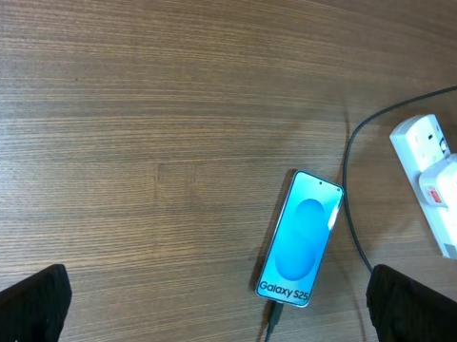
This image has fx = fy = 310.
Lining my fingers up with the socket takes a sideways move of 0.239 m to the right.
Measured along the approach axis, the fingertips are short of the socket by 0.285 m.
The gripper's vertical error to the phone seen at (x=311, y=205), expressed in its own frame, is 0.116 m down.
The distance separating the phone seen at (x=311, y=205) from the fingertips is 0.275 m.
